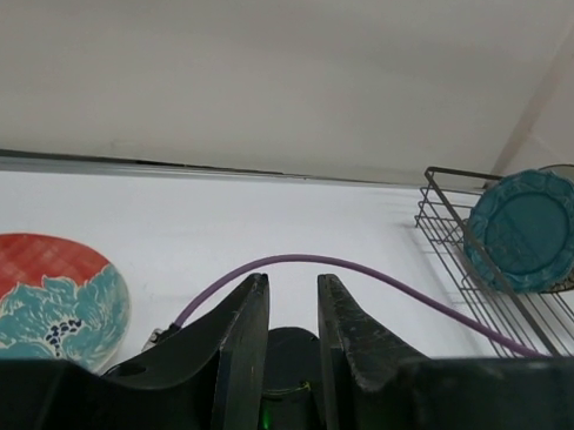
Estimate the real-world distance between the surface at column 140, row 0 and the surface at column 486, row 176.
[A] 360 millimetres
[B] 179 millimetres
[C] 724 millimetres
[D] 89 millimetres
[C]
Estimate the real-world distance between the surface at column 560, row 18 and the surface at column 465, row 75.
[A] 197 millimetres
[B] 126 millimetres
[A]
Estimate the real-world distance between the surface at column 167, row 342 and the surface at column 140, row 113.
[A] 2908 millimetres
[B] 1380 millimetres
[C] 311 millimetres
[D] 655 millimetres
[D]
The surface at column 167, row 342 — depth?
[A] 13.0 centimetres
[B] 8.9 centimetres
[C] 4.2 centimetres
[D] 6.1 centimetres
[B]
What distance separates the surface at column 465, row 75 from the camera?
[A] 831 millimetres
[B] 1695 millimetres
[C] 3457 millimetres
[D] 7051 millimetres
[A]
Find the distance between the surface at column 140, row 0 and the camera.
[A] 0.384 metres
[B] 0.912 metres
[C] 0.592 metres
[C]
